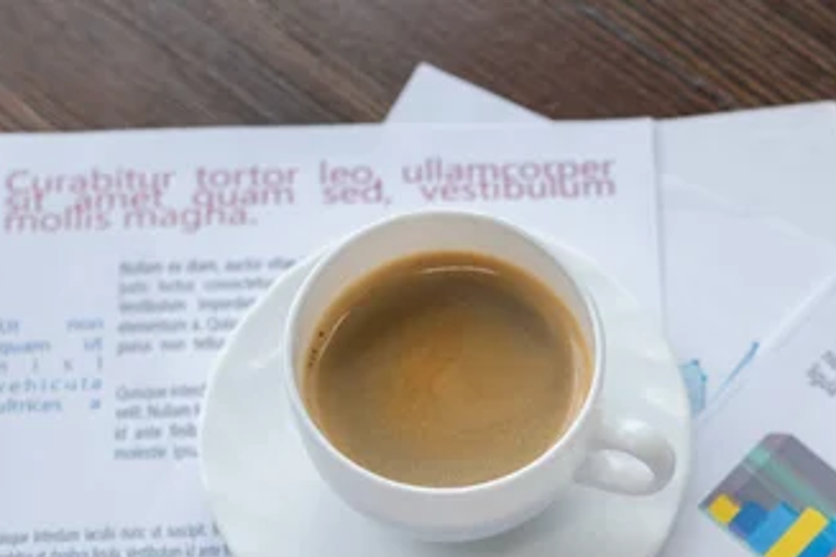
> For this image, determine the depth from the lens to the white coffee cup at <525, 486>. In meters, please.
0.585 m
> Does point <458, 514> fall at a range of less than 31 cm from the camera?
No
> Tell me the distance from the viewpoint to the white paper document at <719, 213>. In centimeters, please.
67.1 cm
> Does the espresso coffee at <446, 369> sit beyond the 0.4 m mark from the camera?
Yes
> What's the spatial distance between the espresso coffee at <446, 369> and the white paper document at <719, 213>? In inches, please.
4.3 in
